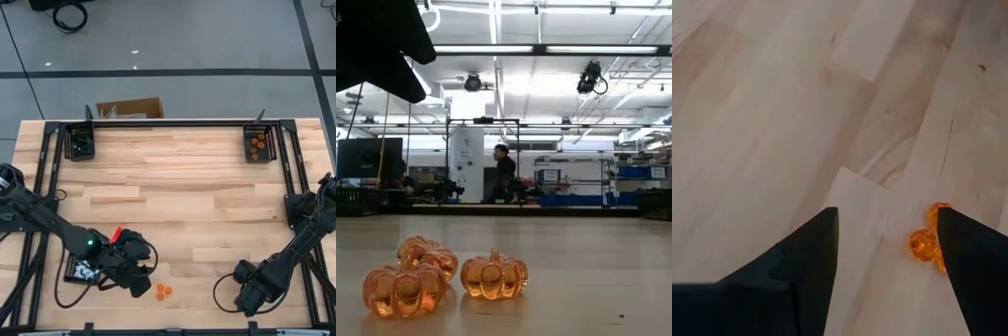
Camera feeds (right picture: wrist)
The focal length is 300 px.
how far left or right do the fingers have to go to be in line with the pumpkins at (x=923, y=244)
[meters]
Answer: 0.033 m right.
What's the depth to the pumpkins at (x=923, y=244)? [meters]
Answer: 0.221 m.
